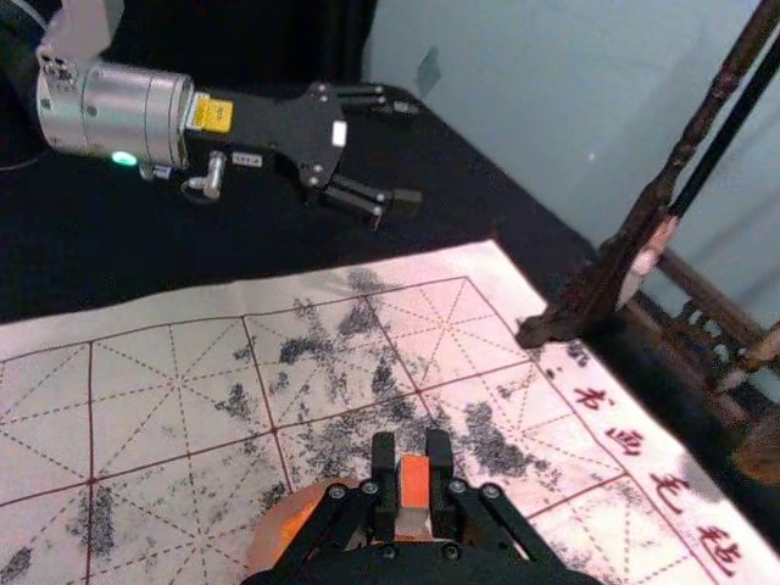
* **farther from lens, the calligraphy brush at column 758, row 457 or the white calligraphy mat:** the white calligraphy mat
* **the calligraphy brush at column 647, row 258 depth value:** 30 centimetres
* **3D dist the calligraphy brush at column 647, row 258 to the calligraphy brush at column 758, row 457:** 12 centimetres
